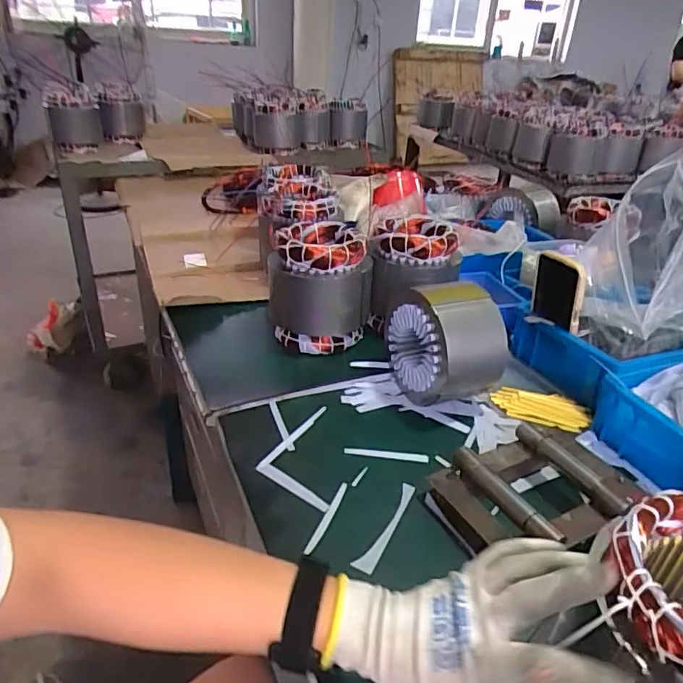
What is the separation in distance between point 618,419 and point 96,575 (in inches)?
22.97

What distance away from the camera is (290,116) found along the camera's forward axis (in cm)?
186.4

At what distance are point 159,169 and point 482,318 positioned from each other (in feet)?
4.65

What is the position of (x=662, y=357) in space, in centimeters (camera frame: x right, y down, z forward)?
(42.2, 2.0, 69.9)

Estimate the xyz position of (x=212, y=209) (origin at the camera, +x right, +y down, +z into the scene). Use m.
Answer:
(-0.337, -0.345, 1.387)

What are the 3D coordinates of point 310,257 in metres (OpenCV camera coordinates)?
(-0.043, -0.114, 0.720)

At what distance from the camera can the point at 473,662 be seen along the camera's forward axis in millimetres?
310

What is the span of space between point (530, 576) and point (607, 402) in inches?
15.84

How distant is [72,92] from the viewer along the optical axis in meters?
1.73

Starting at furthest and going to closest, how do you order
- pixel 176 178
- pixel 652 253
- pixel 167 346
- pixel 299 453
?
pixel 176 178 → pixel 167 346 → pixel 652 253 → pixel 299 453

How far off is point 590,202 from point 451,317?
0.65 metres

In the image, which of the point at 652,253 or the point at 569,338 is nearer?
the point at 569,338

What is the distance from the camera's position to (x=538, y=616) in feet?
0.98

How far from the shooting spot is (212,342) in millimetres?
816

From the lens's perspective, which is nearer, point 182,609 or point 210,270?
point 182,609

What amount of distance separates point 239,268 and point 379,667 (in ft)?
2.85

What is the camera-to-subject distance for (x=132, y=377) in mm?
2018

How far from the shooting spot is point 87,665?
1.14 meters

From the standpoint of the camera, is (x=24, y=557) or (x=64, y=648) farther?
(x=64, y=648)

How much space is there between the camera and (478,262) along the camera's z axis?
961mm

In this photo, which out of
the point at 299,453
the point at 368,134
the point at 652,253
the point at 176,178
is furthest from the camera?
the point at 368,134

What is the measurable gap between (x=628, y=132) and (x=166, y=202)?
142.8cm

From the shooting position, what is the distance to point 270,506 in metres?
0.55
